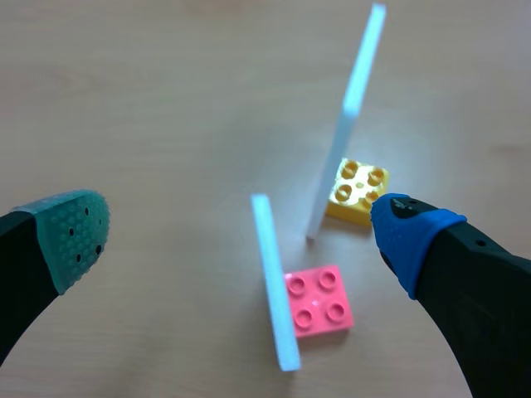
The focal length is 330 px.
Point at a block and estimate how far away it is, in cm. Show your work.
Position in the image: (319, 307)
Endpoints: (312, 269), (325, 332)
Span in the image = √((325 − 312)² + (332 − 269)²) = 64 px
Real span ≈ 3.4 cm
Depth = focal length × real span ÷ span in the image = 330 × 3.4 ÷ 64 = 17.5 cm
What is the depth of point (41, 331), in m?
0.189
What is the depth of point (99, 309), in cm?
19.3
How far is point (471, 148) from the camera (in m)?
0.235
